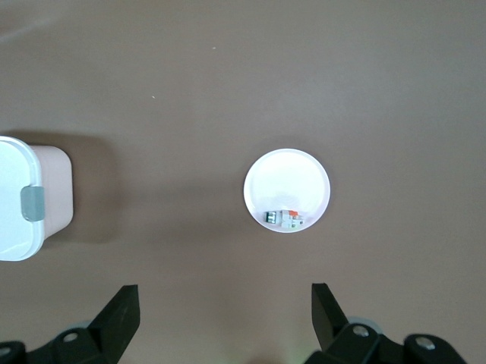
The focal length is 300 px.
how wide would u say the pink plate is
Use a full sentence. Side to side, the width of the pink plate is about 185 millimeters.
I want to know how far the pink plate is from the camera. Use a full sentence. Relative to the camera, the pink plate sits at a depth of 649 millimeters.
